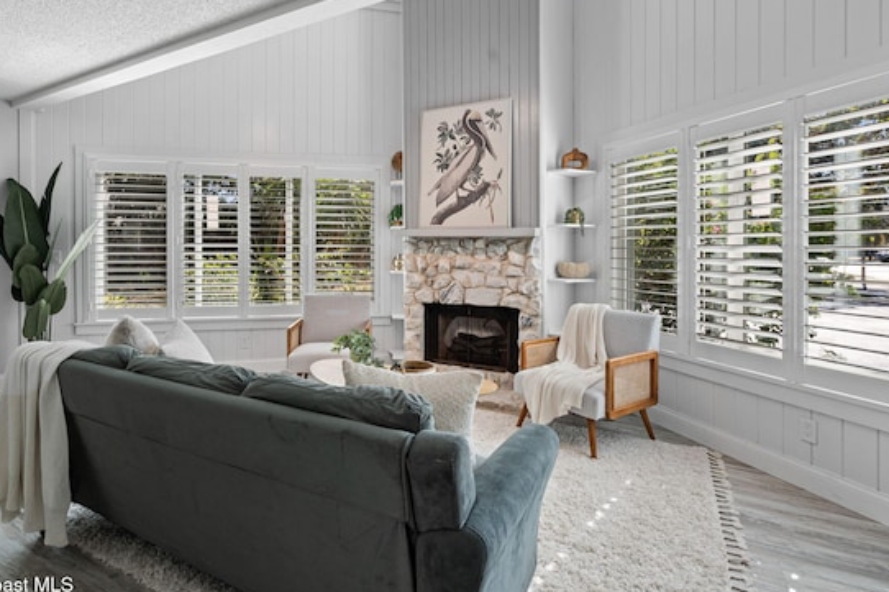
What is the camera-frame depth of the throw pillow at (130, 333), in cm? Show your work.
Edges: (106, 339), (162, 352)
True span across the view: about 30.8 cm
Apparent span = sqrt((162 - 106)^2 + (352 - 339)^2) = 57 px
Focal length: about 580 px
Depth = focal length * true span / apparent span = 580 * 30.8 / 57 = 313.4 cm
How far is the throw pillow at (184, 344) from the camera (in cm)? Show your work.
Edges: (161, 350), (209, 350)
True span across the view: about 27.1 cm
Apparent span = 209 - 161 = 48 px
Depth = focal length * true span / apparent span = 580 * 27.1 / 48 = 327.5 cm
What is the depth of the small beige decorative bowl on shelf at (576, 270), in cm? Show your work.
Edges: (556, 269), (591, 271)
True span across the view: about 30.8 cm
Apparent span = sqrt((591 - 556)^2 + (271 - 269)^2) = 35 px
Depth = focal length * true span / apparent span = 580 * 30.8 / 35 = 510.4 cm
